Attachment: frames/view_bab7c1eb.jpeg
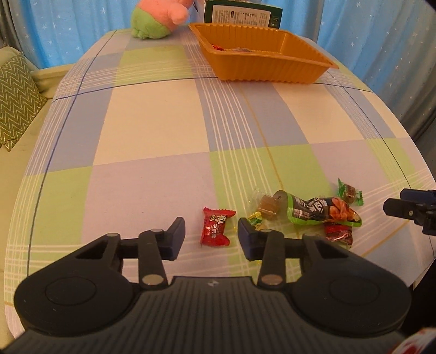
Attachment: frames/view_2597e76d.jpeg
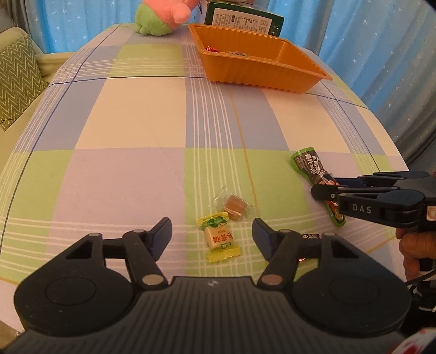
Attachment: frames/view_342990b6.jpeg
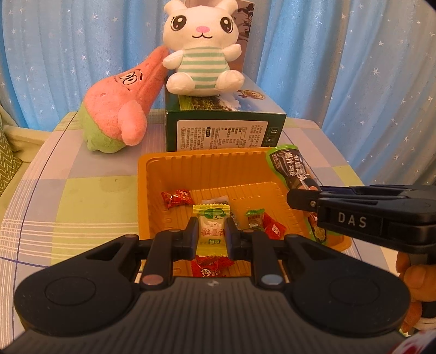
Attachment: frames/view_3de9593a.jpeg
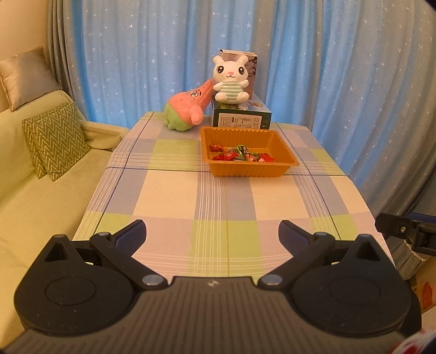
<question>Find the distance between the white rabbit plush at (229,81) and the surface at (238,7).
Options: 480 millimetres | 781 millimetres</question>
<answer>480 millimetres</answer>
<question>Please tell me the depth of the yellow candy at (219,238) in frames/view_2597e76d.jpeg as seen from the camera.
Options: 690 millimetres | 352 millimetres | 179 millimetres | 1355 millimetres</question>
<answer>179 millimetres</answer>
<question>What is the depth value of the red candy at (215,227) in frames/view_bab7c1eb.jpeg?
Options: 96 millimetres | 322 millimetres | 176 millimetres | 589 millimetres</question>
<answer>176 millimetres</answer>
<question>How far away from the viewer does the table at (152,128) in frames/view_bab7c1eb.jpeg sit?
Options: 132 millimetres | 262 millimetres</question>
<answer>262 millimetres</answer>
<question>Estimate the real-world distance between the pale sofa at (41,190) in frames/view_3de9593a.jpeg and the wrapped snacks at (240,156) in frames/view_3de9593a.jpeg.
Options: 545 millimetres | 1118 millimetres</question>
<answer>1118 millimetres</answer>
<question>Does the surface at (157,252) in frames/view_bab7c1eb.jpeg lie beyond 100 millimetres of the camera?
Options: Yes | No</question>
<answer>No</answer>
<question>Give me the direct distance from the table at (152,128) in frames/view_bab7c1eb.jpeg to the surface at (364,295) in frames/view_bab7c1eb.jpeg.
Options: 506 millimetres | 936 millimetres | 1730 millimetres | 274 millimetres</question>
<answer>274 millimetres</answer>
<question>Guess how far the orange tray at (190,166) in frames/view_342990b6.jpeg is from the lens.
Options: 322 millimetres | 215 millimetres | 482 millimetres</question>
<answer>322 millimetres</answer>
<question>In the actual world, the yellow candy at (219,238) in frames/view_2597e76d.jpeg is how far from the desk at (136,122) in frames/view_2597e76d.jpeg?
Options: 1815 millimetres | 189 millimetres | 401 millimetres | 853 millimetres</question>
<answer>189 millimetres</answer>
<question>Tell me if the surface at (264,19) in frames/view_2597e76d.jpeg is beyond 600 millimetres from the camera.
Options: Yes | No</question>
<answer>No</answer>
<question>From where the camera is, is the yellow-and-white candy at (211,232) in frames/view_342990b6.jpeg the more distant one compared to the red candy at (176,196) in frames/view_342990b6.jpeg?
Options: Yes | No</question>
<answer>No</answer>
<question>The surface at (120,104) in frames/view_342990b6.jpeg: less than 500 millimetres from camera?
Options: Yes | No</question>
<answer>Yes</answer>
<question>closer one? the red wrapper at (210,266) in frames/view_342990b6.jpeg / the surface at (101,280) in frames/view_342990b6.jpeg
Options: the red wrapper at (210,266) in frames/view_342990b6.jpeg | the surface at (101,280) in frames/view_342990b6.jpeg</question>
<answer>the surface at (101,280) in frames/view_342990b6.jpeg</answer>
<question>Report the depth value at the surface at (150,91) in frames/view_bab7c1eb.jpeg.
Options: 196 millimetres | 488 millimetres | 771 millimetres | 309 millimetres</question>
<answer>309 millimetres</answer>
